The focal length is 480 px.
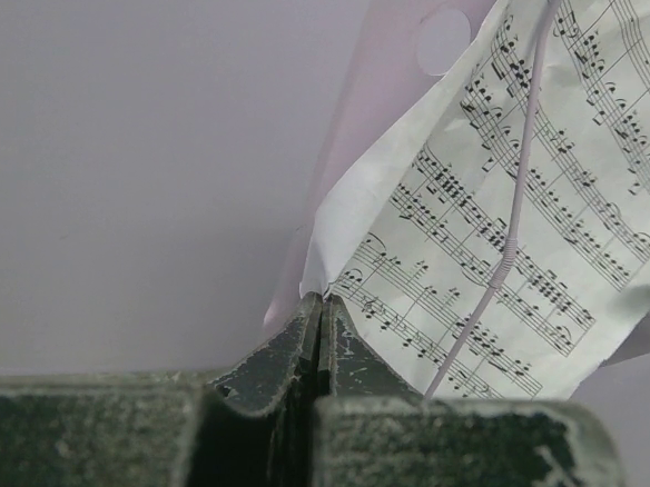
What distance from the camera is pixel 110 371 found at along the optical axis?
672 millimetres

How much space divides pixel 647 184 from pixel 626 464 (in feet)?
2.698

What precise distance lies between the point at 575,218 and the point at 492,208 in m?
0.047

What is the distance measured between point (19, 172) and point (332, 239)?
0.464 metres

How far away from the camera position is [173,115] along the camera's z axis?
50.2 centimetres

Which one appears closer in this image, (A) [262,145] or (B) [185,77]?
(B) [185,77]

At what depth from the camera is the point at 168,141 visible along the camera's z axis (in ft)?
1.694

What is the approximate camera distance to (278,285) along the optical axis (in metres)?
0.690

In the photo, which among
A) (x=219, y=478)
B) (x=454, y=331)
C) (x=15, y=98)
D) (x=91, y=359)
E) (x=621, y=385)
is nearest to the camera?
(x=219, y=478)

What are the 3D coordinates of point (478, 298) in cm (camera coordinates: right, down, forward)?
(6.7, 2.4, 20.8)

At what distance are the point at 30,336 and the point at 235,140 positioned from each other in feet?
1.146

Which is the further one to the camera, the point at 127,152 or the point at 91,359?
the point at 91,359

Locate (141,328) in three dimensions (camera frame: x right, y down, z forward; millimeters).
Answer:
(-243, 113, 647)

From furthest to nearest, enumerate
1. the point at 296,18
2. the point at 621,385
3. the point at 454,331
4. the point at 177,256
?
the point at 621,385, the point at 177,256, the point at 296,18, the point at 454,331

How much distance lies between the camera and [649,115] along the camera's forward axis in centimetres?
20.5

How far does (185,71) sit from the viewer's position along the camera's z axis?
482 millimetres

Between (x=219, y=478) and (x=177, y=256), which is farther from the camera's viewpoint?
(x=177, y=256)

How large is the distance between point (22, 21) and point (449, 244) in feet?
1.383

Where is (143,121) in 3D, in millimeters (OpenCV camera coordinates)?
(-185, -124, 496)

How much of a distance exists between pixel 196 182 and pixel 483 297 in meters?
0.417

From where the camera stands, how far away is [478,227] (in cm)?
19.8

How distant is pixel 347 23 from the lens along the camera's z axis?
51.3 centimetres

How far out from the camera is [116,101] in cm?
47.7
